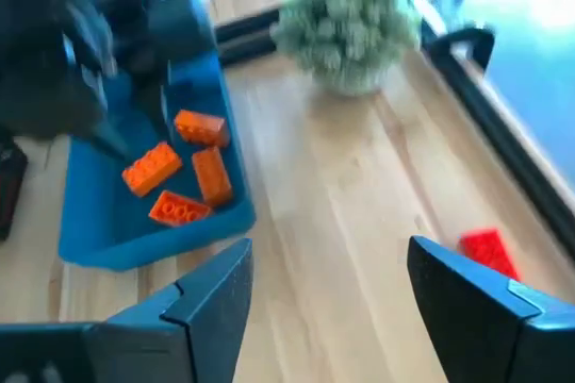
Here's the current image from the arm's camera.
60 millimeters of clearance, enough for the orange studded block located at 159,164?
Yes.
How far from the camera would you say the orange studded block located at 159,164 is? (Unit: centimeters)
41.3 centimeters.
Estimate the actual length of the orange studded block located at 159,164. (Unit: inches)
2.6 inches.
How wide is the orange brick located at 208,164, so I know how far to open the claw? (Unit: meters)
0.034 meters.
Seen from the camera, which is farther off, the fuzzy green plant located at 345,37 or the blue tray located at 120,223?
The blue tray.
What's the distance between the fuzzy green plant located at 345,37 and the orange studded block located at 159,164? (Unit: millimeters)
256 millimeters.
